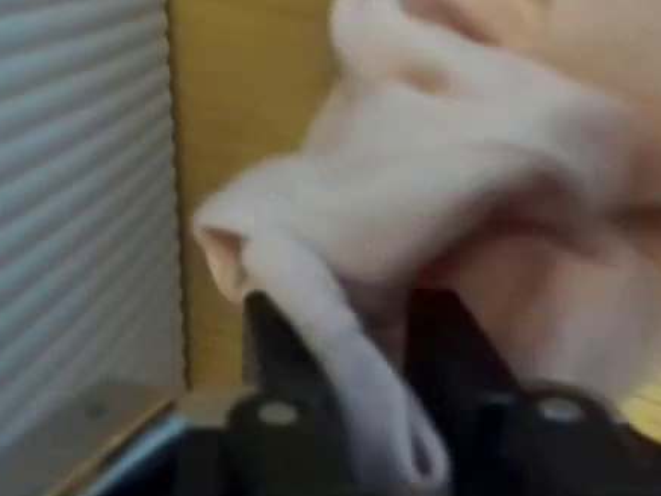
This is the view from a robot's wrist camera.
camera depth of point 327,241 = 16 cm
point 162,404 distance to camera = 12 cm
depth diff point 410,344 - point 94,436 = 5 cm
point 306,198 distance to camera = 17 cm
point 481,38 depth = 18 cm
sensor-to-point 434,73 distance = 17 cm
straight-line distance point 162,404 to point 410,344 = 5 cm
estimated 3D distance, point 434,73 to point 306,198 = 3 cm
